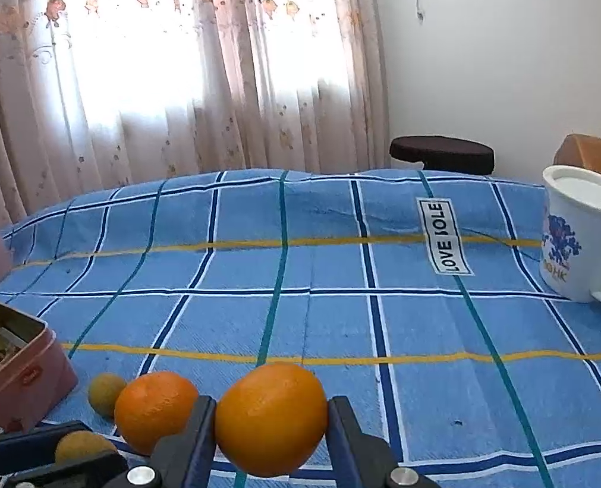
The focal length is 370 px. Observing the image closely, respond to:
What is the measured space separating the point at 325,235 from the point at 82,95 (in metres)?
1.032

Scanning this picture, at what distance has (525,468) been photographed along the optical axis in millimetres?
125

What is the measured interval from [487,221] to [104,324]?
1.209 ft

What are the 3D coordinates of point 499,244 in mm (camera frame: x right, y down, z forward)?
(197, -8, 325)

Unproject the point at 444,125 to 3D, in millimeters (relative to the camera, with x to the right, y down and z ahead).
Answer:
(954, -820, 2219)

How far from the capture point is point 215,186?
40.8cm

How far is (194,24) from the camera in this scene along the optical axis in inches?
47.68

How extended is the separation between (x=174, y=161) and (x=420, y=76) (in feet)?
5.778

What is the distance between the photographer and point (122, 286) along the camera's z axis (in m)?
0.326

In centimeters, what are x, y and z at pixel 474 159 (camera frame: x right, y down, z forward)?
(91.8, -48.3, 176.0)

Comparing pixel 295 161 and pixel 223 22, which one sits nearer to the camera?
pixel 223 22

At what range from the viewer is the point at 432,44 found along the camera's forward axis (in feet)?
6.712

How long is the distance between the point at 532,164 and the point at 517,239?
2.104 metres

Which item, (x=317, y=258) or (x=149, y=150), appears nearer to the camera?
(x=317, y=258)

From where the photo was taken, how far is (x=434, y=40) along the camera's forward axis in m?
2.026

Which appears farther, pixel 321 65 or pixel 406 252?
pixel 321 65

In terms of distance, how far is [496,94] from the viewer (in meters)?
1.932

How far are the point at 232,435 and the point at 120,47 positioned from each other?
1.339 metres

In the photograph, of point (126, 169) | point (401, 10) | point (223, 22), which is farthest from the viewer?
point (401, 10)

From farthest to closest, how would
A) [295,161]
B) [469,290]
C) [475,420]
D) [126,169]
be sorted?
[295,161] > [126,169] > [469,290] > [475,420]

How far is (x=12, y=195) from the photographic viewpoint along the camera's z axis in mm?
825

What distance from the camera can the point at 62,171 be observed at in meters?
0.955

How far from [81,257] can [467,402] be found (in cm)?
43.1
